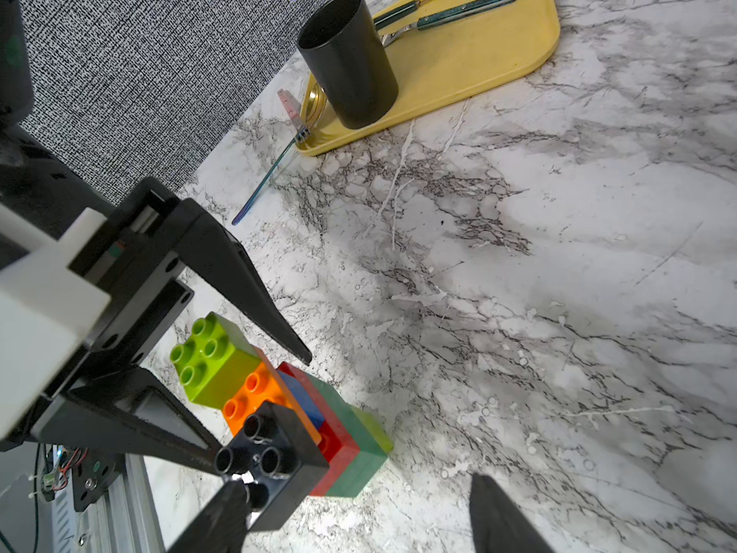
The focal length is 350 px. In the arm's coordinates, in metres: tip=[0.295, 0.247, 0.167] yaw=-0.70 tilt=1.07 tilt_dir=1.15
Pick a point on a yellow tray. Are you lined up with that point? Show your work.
Yellow tray: at (476, 53)
Where the gripper would land if lowered straight down: (473, 518)
Error right in the picture ≈ 0.075 m
Error up in the picture ≈ 0.407 m
Picture right, in the arm's axes = (cos(yaw), sin(yaw)) = (cos(-0.70), sin(-0.70)) = (0.765, -0.644)
Picture up, in the arm's axes = (-sin(yaw), cos(yaw)) = (0.644, 0.765)
Move = error right × picture right + error up × picture up = 0.075 × (0.765, -0.644) + 0.407 × (0.644, 0.765) = (0.319, 0.263) m
Target = tip + move = (0.295, 0.247) + (0.319, 0.263) = (0.614, 0.510) m
Distance to move = √(0.319² + 0.263²) = 0.413 m
Lined up (within 0.02 m)? 0.413 ≥ 0.02, so no
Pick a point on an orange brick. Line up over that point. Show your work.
Orange brick: at (264, 385)
Where the gripper would land if lowered straight down: (473, 518)
Error right in the picture ≈ -0.065 m
Error up in the picture ≈ 0.049 m
Picture right, in the arm's axes = (cos(yaw), sin(yaw)) = (cos(-0.70), sin(-0.70)) = (0.765, -0.644)
Picture up, in the arm's axes = (-sin(yaw), cos(yaw)) = (0.644, 0.765)
Move = error right × picture right + error up × picture up = -0.065 × (0.765, -0.644) + 0.049 × (0.644, 0.765) = (-0.018, 0.079) m
Target = tip + move = (0.295, 0.247) + (-0.018, 0.079) = (0.277, 0.326) m
Distance to move = √((-0.018)² + 0.079²) = 0.081 m
Lined up before the move (within 0.02 m)? 0.081 ≥ 0.02, so no
